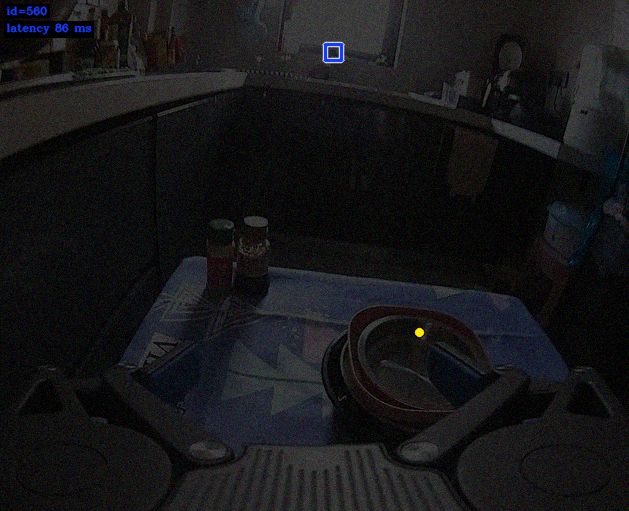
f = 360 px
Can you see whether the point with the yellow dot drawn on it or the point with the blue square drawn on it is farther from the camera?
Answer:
the point with the blue square drawn on it
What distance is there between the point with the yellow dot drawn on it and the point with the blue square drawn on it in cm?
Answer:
roughly 186.7cm
